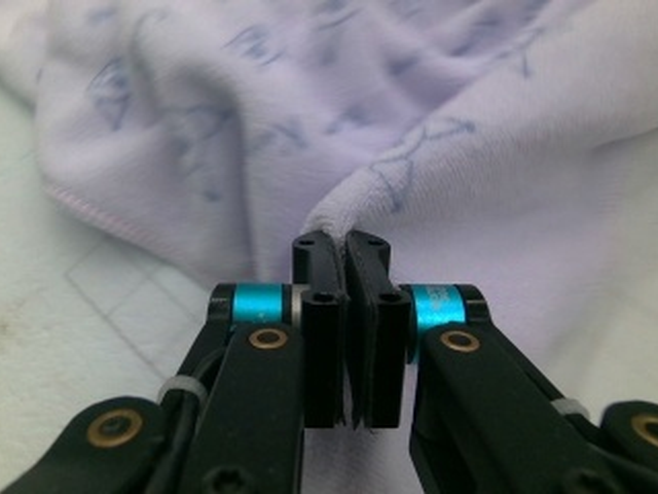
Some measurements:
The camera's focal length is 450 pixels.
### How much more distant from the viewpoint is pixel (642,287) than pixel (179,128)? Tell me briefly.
2.9 cm more distance.

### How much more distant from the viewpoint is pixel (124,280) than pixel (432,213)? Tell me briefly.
2.1 cm more distance.

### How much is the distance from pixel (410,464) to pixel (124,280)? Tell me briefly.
I get 11.0 cm.

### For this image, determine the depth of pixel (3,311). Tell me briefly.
The camera is 14.5 cm from pixel (3,311).

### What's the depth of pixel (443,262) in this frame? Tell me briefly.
13.8 cm, roughly.

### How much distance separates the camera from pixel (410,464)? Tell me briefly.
I'd say 13.1 cm.

